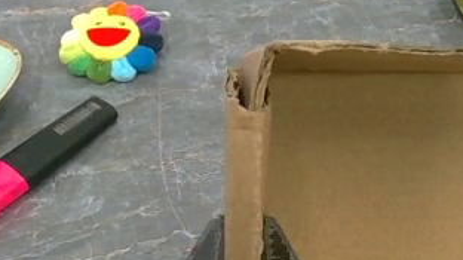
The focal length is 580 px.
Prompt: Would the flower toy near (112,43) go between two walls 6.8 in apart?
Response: yep

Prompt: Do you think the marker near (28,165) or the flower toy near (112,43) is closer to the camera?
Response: marker

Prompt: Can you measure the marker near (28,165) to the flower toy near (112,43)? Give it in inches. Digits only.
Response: 4.4

